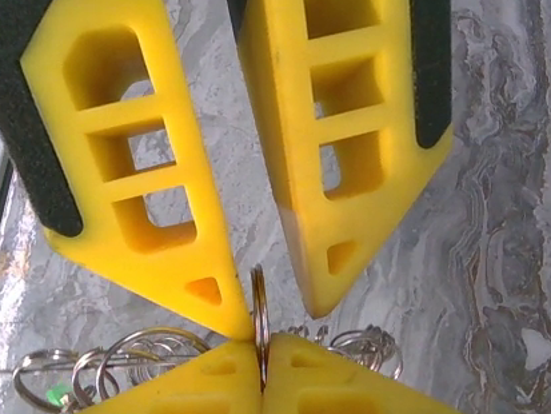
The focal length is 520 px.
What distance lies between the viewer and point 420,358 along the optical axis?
0.282 meters

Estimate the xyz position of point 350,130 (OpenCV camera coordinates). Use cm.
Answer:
(1.1, -1.2, 7.9)

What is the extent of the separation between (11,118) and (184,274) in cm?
3.4

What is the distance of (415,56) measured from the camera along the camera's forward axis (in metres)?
0.077

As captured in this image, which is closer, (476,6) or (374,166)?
(374,166)

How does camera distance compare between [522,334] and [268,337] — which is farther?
[522,334]

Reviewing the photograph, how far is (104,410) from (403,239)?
0.824 feet

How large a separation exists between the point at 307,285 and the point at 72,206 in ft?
0.133

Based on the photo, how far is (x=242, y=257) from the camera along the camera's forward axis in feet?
0.926

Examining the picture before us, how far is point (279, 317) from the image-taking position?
0.904ft

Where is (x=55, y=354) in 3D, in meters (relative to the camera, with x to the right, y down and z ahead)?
(-0.104, 0.069, 0.247)

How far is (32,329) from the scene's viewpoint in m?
0.254

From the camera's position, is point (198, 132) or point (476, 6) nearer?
point (198, 132)

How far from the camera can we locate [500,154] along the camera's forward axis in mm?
329

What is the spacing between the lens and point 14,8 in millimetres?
63

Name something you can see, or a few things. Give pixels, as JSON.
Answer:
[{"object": "keyring", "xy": [258, 307]}]

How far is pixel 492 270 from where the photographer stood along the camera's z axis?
304mm
